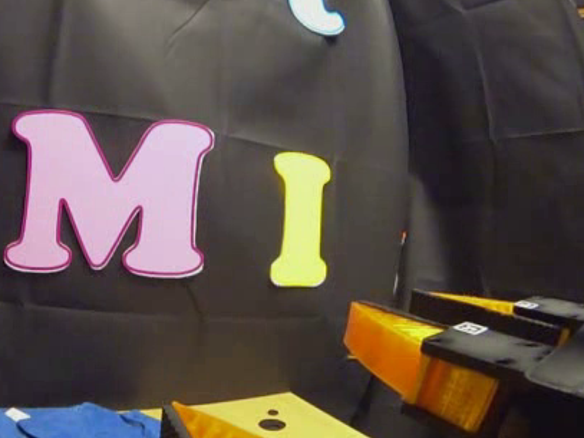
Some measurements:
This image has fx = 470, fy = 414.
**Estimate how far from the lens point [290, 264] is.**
Maybe 35 in.

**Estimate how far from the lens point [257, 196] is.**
Maybe 34 in.

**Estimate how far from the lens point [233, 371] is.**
Maybe 34 in.

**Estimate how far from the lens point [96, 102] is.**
Maybe 27 in.

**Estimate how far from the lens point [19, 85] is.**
Maybe 24 in.

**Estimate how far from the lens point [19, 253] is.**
Maybe 24 in.

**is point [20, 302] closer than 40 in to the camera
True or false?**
True

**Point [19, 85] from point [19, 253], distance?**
That's roughly 13 in.

